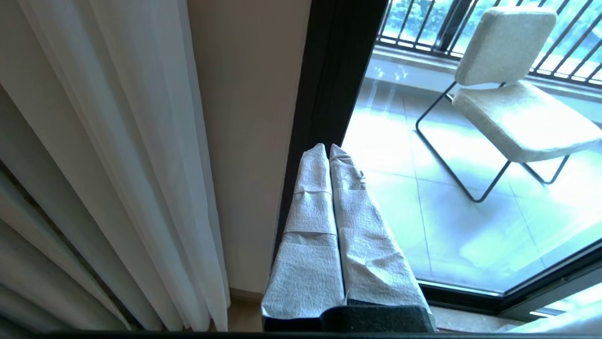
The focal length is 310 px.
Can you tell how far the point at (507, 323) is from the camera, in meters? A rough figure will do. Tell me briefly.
1.3 m or so.
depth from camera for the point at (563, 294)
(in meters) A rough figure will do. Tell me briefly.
About 1.1 m.
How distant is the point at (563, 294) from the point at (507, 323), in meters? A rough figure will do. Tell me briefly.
Estimated: 0.3 m.
